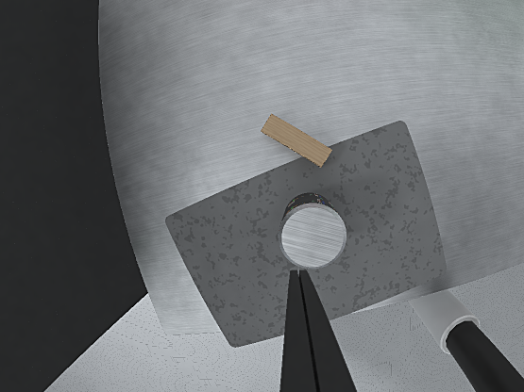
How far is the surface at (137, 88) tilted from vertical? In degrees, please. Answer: 90°
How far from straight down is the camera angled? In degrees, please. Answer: 11°
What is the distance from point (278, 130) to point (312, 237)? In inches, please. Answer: 6.0 inches
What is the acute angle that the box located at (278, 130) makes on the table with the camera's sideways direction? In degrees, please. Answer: 30°
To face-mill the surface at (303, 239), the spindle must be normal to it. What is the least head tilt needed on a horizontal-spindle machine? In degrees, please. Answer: 90°
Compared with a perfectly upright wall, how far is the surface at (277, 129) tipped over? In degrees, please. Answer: 90°
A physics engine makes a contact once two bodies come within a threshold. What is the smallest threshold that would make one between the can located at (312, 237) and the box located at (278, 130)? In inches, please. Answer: 1.5 inches
